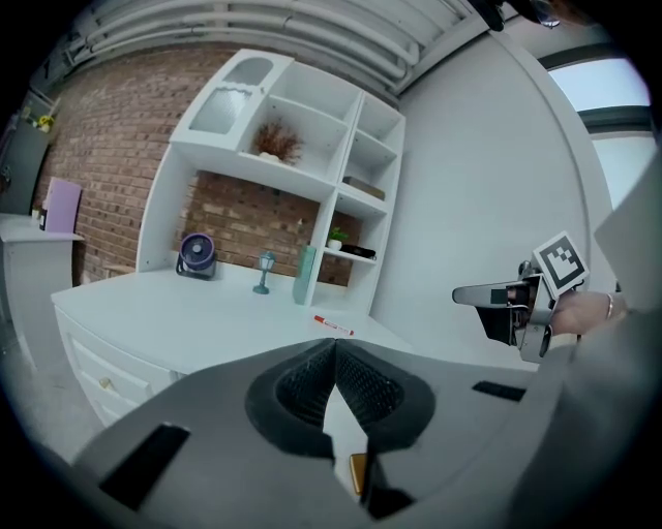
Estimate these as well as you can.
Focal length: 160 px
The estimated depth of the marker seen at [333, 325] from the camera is 49.3 cm.
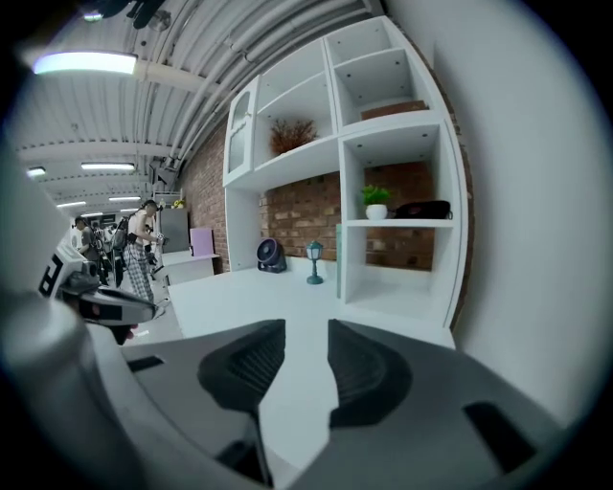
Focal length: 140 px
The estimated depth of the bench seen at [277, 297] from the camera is 49.3 cm.
